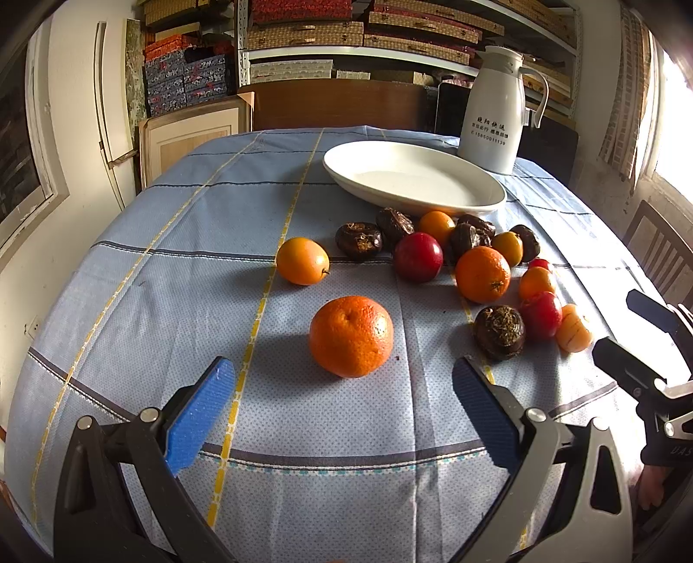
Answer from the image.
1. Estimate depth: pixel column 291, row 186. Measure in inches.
About 13.4 in
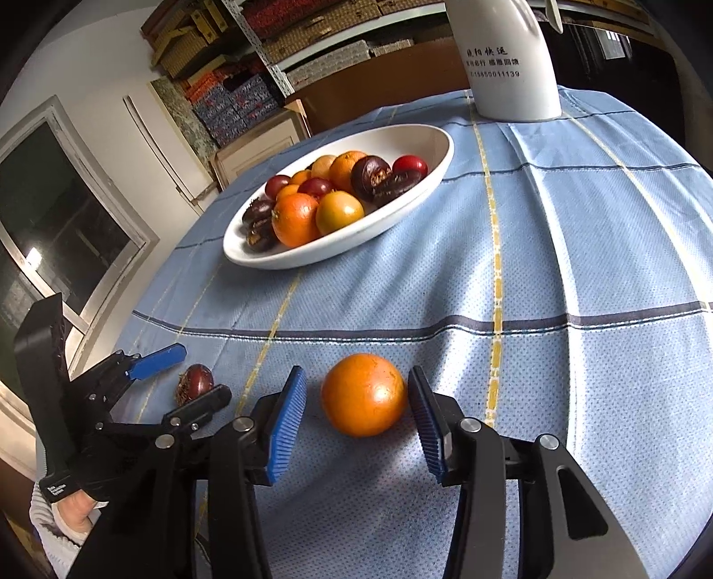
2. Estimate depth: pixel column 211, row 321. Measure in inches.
About 9.8 in
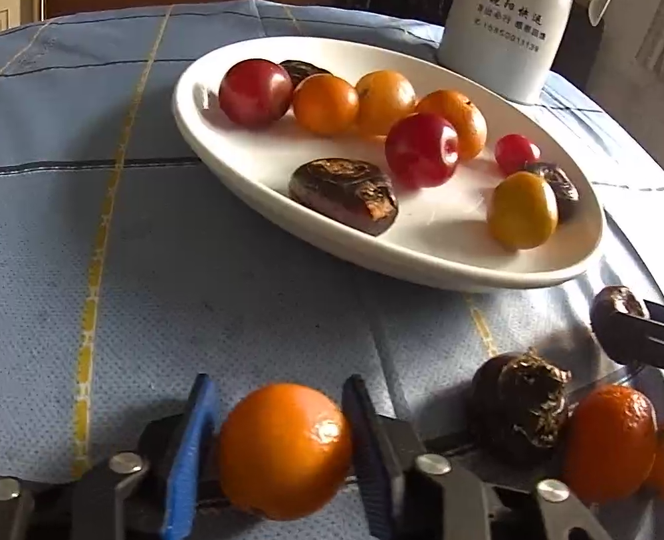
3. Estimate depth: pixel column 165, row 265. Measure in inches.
About 6.1 in
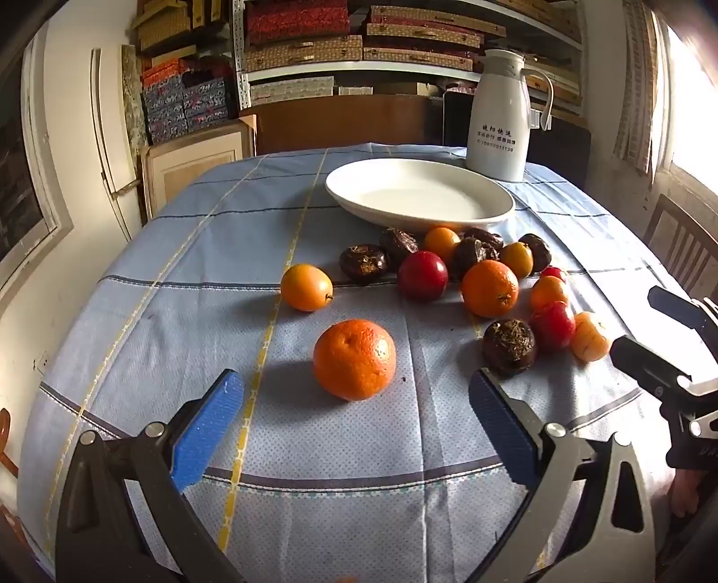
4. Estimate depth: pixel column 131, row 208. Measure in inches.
About 40.3 in
